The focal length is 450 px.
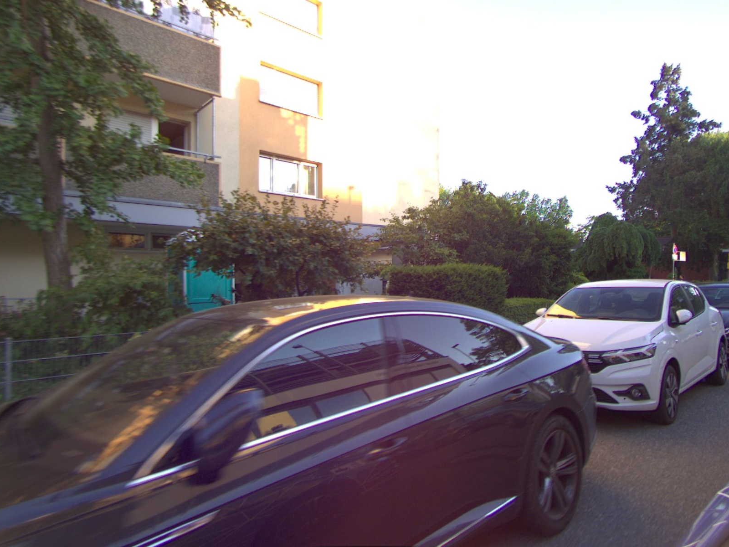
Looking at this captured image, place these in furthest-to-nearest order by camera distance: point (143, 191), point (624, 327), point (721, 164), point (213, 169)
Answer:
point (721, 164) > point (213, 169) > point (143, 191) > point (624, 327)

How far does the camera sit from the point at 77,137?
6100 millimetres

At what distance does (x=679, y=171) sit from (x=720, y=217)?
6.57 meters

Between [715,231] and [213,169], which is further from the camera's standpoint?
[715,231]

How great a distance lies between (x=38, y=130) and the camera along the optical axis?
17.3 feet

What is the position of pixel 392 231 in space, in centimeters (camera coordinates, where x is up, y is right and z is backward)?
(111, 76, -1257)

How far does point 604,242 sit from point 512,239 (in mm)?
26755

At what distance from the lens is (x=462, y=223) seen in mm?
13063

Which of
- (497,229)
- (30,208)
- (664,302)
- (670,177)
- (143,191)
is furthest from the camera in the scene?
(670,177)

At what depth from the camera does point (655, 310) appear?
6.14 meters

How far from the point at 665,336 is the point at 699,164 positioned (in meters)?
40.7

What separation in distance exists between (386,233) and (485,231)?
3.13 meters

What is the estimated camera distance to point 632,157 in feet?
138

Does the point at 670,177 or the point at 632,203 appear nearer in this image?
the point at 670,177

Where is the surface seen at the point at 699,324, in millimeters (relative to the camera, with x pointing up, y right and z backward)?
(-610, 4170, -5608)

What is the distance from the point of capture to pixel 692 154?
37136 millimetres

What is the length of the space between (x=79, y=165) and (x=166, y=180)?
4.20m

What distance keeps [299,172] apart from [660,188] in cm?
3518

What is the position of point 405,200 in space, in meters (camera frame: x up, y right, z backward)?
(3.07, 1.78, -19.70)

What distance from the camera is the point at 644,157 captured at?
39.3 m

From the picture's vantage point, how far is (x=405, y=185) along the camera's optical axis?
19.7 m

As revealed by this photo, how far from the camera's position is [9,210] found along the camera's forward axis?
8.14 metres
